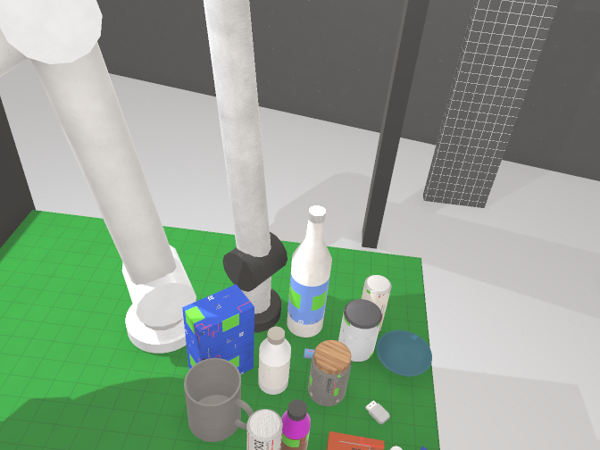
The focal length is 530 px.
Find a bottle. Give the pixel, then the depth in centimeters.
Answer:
(274, 362), 92.3 centimeters

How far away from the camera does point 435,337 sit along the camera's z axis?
6.653ft

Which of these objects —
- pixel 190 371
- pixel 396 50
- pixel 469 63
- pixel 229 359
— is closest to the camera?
pixel 190 371

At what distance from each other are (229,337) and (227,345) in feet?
0.070

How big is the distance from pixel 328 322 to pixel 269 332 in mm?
238

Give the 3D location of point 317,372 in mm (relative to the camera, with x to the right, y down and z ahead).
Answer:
(30, 256, 920)

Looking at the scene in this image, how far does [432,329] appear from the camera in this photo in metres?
2.055

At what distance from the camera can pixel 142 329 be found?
1.039 metres

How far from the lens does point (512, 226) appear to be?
2.603m

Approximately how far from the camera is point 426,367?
3.379 ft

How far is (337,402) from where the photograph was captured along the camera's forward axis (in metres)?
0.966

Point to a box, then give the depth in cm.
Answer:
(220, 329), 89.5 cm

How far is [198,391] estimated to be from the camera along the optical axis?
94.4 cm

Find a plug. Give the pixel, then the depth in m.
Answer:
[378,412], 0.957 m

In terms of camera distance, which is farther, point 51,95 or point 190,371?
point 190,371

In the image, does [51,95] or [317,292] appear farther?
[317,292]

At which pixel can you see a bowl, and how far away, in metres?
[404, 353], 1.072 metres

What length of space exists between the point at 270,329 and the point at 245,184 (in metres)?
0.255

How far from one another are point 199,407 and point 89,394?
24.8cm

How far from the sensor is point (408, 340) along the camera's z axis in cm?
109.0

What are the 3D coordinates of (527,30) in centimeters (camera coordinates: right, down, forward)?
(92.8, -79.3, 213.1)
